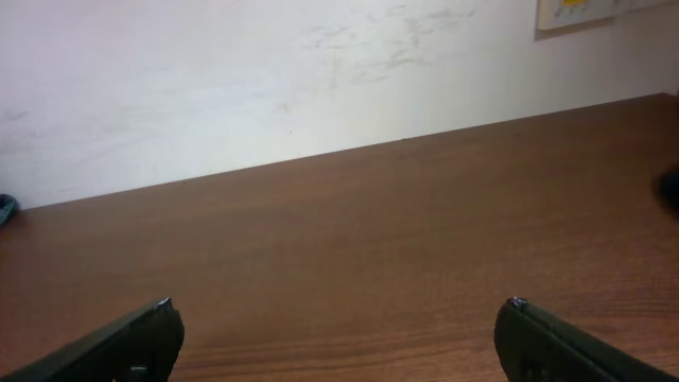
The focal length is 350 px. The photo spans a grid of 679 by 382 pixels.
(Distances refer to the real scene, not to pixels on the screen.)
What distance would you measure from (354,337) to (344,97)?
0.41m

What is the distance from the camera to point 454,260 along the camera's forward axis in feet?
1.12

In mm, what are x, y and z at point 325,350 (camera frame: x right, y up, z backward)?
(-9, -132, -282)

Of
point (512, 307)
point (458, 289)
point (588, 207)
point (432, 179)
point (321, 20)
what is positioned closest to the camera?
point (512, 307)

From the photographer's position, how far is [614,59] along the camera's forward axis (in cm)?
55.7

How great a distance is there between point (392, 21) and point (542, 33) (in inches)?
9.41

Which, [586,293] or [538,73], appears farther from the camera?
[538,73]

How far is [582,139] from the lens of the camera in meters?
0.50

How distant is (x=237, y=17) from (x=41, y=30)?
301 mm

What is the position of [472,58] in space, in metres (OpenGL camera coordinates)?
(0.220, 0.211, -0.554)

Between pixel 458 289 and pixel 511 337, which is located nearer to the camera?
pixel 511 337

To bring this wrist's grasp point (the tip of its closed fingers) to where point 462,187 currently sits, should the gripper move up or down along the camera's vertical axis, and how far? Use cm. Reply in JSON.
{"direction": "up", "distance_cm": 3.8}

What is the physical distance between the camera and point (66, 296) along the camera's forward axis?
41.2 centimetres

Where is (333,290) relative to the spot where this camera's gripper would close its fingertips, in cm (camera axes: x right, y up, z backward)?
(-0.3, -6.4, -24.4)

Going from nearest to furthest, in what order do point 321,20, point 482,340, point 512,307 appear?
point 512,307 < point 482,340 < point 321,20

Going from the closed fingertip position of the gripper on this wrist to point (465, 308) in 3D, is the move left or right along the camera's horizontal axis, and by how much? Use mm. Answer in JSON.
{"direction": "right", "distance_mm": 110}

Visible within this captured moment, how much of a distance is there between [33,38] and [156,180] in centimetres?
28.0

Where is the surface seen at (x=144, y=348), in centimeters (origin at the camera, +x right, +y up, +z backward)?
(-4.5, -3.7, -8.0)

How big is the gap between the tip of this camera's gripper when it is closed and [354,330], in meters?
0.22

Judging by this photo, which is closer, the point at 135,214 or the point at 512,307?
the point at 512,307

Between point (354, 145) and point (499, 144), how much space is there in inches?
9.37

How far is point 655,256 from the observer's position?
11.83 inches

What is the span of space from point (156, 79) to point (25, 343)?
39.9 centimetres

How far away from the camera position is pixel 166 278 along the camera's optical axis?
0.41 meters

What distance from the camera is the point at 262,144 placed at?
62.0 cm

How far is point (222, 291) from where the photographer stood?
36.8cm

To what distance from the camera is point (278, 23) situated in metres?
0.52
